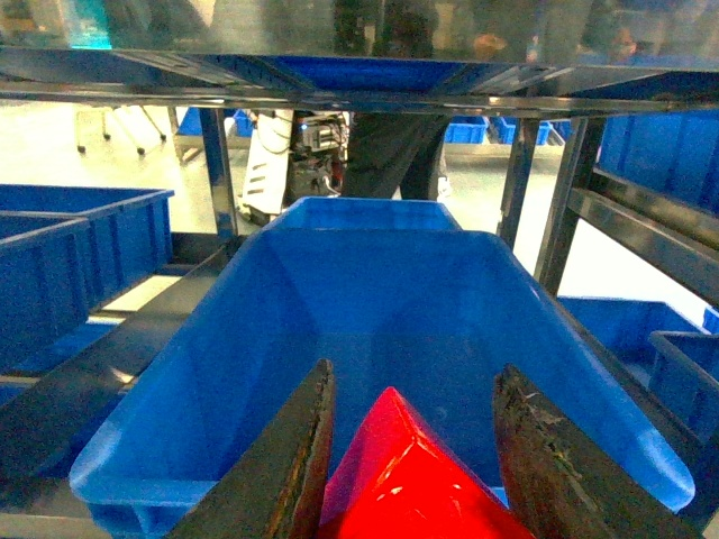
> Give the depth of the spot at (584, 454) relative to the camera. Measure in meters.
0.071
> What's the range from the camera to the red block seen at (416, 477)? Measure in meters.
0.075
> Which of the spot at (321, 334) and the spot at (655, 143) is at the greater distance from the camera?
spot at (655, 143)
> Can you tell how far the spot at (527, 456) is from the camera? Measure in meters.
0.079
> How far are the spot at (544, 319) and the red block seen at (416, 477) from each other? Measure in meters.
0.376
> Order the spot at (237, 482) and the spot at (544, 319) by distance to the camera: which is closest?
spot at (237, 482)
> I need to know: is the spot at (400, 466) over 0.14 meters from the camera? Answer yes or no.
No
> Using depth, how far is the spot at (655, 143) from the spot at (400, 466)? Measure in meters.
0.919
